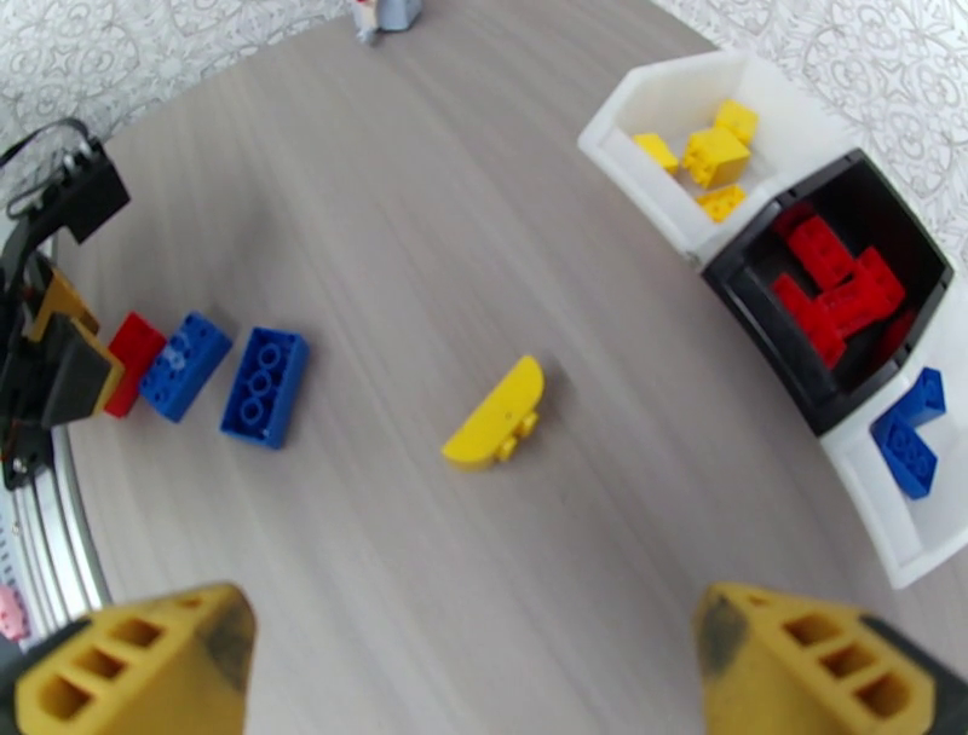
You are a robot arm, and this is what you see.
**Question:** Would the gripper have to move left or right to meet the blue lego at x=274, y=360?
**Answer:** left

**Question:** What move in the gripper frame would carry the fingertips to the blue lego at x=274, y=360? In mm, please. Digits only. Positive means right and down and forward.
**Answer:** -120, 36, 189

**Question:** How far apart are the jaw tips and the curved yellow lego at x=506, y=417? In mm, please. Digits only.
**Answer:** 153

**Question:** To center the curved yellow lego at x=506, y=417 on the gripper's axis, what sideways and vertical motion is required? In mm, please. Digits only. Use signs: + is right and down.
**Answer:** 11, 45

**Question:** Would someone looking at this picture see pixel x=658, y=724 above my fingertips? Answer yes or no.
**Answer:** no

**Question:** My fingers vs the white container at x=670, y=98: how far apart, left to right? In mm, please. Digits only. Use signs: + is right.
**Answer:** 135

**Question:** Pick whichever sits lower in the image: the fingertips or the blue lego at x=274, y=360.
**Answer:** the fingertips

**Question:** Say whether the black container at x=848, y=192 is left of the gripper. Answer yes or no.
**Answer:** no

